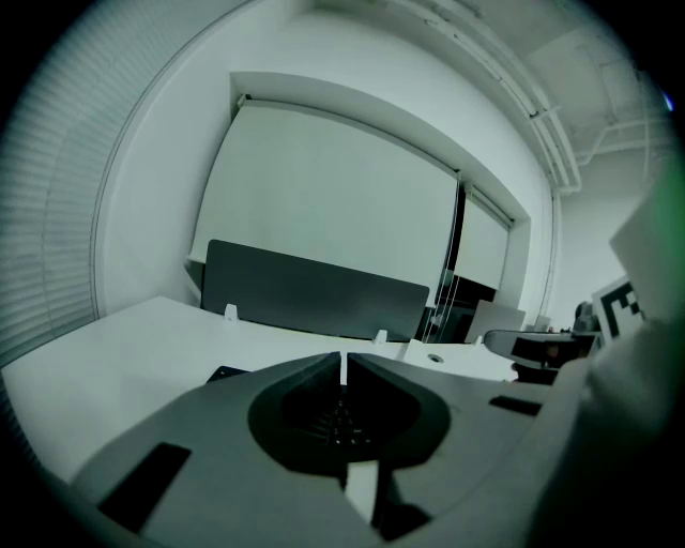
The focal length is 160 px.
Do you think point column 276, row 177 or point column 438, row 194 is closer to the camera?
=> point column 276, row 177
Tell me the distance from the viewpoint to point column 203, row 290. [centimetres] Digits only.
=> 43.8
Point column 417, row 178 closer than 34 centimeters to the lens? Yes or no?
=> no
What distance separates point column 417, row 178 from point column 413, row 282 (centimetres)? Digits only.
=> 55.1
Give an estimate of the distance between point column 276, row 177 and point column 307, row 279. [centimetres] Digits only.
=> 46.6
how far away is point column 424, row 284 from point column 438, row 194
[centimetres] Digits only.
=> 51.1
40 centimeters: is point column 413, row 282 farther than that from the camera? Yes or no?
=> yes
